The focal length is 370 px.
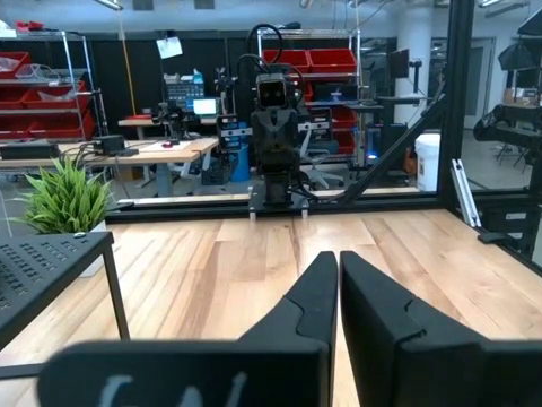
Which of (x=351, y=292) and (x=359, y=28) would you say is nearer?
(x=351, y=292)

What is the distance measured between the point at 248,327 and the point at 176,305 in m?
0.107

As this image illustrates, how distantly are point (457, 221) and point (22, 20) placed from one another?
17.512 feet

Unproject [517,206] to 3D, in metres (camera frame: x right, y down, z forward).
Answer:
(0.537, 0.006, 0.745)

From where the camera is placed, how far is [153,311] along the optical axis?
0.458m

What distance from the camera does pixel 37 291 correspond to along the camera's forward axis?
24.2 centimetres

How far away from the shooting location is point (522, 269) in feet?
1.609

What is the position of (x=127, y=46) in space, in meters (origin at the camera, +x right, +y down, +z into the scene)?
(-1.690, -1.852, 4.501)

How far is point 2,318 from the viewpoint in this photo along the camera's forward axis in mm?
215

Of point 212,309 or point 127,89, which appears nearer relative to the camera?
point 212,309

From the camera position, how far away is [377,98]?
13.094 feet

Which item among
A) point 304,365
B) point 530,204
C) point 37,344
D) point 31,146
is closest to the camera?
point 304,365

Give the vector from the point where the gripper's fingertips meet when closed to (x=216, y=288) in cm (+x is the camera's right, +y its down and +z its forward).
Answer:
(-9.3, 9.4, 39.1)

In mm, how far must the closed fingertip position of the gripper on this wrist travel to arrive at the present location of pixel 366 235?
559

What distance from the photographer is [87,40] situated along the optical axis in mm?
4474

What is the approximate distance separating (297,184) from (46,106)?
4552mm

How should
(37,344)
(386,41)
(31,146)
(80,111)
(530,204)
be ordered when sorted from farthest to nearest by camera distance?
(80,111), (386,41), (31,146), (530,204), (37,344)

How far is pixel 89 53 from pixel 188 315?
4963 millimetres

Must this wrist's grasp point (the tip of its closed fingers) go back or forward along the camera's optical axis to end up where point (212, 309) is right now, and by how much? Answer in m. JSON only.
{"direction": "forward", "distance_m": 0.346}

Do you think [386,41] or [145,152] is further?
[386,41]

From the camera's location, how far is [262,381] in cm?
3.5

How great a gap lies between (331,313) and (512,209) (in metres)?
0.853

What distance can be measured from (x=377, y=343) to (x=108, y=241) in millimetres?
318

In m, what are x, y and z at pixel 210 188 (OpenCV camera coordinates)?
(-0.485, -0.124, 3.060)

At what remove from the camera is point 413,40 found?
156.38 inches

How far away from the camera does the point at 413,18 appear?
3.920m

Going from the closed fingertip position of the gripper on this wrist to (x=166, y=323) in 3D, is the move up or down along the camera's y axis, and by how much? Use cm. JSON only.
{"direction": "down", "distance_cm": 11.8}
